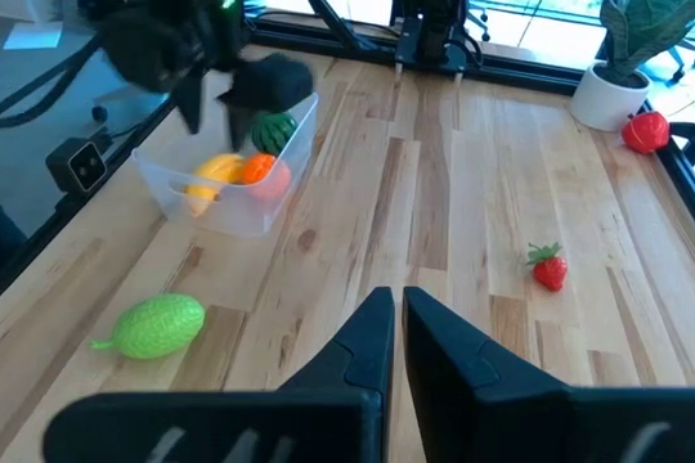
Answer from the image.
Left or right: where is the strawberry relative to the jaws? Going by the photo, right.
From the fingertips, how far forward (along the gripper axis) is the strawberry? 11.5 inches more.
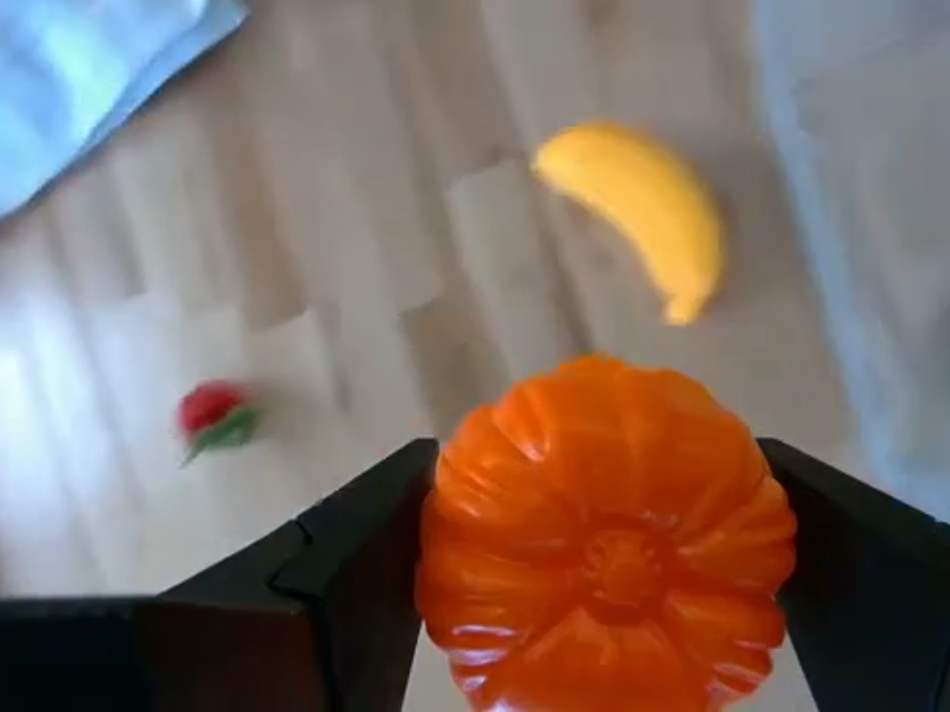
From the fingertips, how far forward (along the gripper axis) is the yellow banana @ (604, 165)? 6.7 inches more.
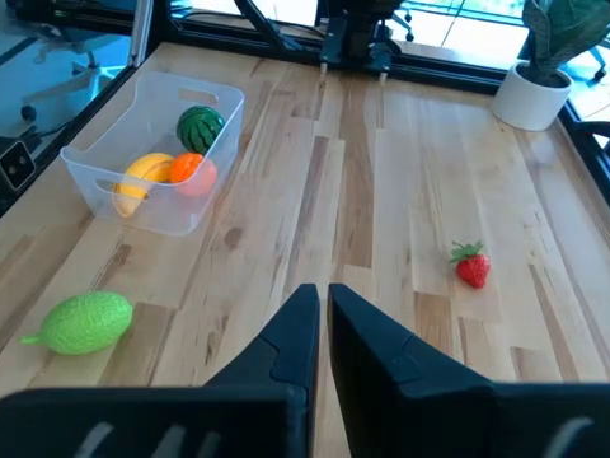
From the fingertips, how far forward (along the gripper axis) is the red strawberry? 11.6 inches more.
